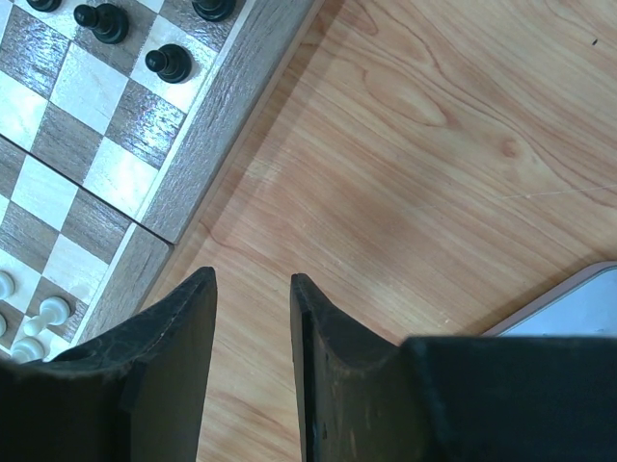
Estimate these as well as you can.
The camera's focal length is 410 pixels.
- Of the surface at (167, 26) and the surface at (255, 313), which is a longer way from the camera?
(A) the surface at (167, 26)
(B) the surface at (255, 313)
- (B)
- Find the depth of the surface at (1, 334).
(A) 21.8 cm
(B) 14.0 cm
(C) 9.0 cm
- (A)
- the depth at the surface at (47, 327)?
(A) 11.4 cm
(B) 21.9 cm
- (B)
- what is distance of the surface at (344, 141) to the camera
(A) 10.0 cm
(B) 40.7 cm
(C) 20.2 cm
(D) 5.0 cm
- (C)
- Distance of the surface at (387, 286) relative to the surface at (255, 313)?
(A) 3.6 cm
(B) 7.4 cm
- (B)
